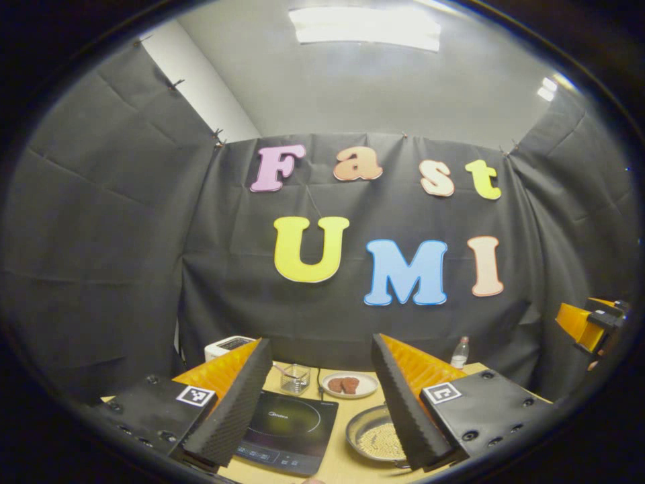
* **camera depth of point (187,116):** 0.939 m.
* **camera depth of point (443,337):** 0.764 m.
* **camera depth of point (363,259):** 0.943 m.
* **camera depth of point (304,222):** 1.019 m.
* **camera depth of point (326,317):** 0.893 m.
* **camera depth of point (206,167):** 1.204 m.
